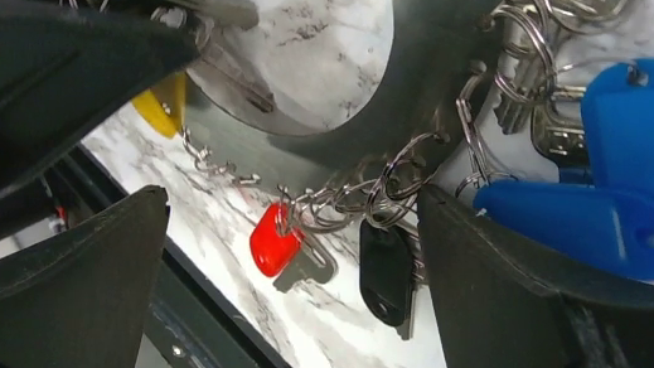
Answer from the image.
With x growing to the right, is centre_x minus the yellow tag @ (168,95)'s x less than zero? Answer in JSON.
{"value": "no"}
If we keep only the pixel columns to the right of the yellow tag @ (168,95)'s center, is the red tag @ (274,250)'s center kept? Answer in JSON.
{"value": "yes"}
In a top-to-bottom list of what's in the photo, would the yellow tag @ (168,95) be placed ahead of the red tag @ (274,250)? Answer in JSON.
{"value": "yes"}
